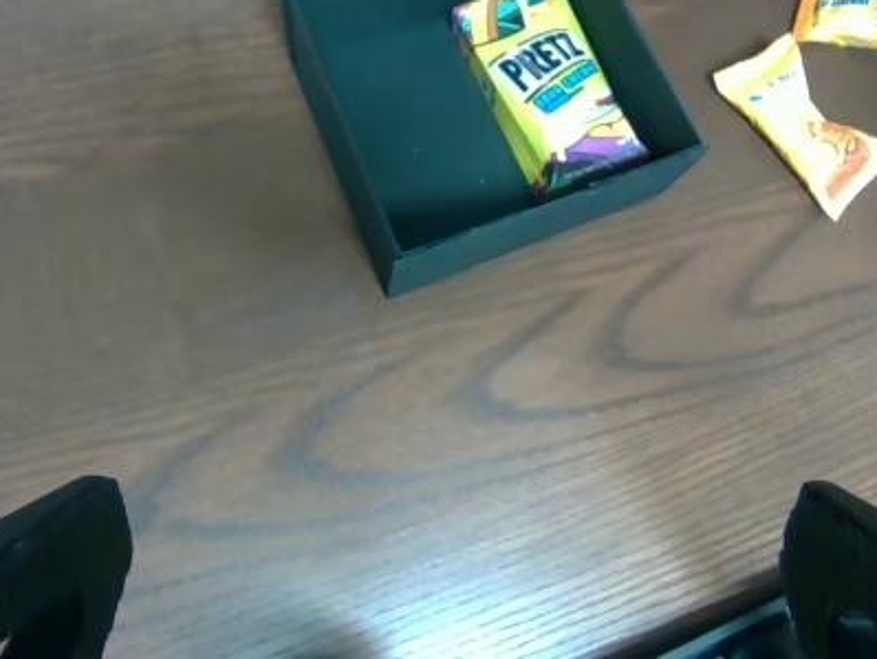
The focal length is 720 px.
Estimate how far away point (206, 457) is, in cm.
41.0
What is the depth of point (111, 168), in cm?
45.3
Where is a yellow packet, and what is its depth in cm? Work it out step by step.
Location: (834, 155)
Edge pixels: (752, 60), (863, 185)
Span in pixels = sqrt((863 - 752)^2 + (185 - 60)^2) = 167 px
Physical span: about 11.8 cm
Depth = focal length * physical span / span in pixels = 720 * 11.8 / 167 = 50.9 cm
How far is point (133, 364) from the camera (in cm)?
42.0
